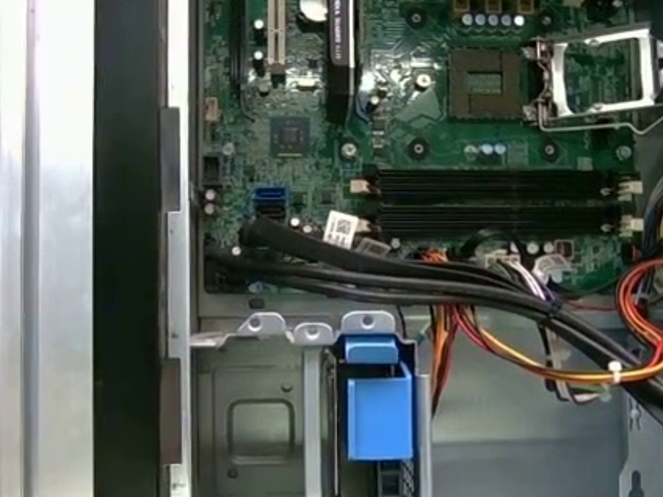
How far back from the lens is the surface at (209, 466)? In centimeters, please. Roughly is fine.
Approx. 34 centimeters.
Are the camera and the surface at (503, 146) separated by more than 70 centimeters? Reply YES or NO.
NO.
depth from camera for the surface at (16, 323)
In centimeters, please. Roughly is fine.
Approx. 35 centimeters.
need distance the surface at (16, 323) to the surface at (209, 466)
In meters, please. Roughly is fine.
Approx. 0.14 meters.
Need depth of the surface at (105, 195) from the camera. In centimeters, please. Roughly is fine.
Approx. 18 centimeters.
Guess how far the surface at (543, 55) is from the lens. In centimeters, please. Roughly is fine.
Approx. 35 centimeters.
